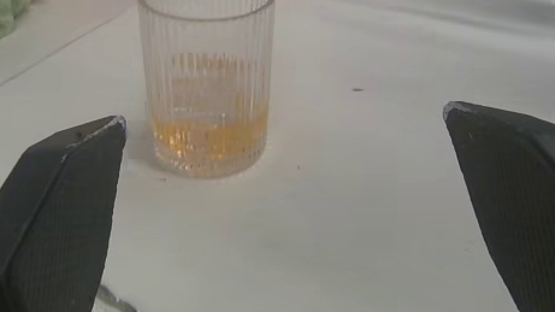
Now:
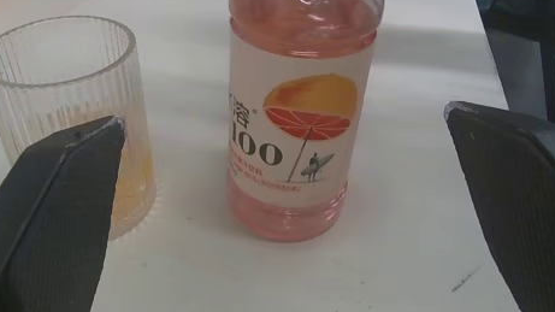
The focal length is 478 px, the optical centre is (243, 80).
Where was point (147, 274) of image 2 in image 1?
[257, 209]
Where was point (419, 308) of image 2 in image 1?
hidden
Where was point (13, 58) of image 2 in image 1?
[159, 2]
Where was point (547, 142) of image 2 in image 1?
on the gripper
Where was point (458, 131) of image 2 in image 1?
on the gripper
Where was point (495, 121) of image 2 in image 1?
on the gripper
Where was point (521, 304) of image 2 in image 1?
on the gripper
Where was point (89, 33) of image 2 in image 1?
out of view
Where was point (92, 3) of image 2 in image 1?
out of view
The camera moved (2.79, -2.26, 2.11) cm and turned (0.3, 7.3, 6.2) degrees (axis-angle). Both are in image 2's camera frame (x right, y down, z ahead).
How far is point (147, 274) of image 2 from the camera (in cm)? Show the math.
Same point in image 1: (257, 209)
Lens distortion: small
Corrected for the turn = (257, 209) rotated by (-0.3, -7.3, -6.2) degrees = (210, 213)
Parallax in x = 210 - 147 = 63 px
Pixels from centre = 210 - 243 = -33 px
Depth = (focal length · move right - pixels from centre · move ahead) / parallax = (478 · 2.79 - (-33) · 2.11) / 63 = (1333.62 - (-69.63)) / 63 = 1403.25 / 63 = 22.3 cm
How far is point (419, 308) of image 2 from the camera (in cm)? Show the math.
Same point in image 1: hidden, so can't triangulate
Depth by eye ≈ 20.2 cm
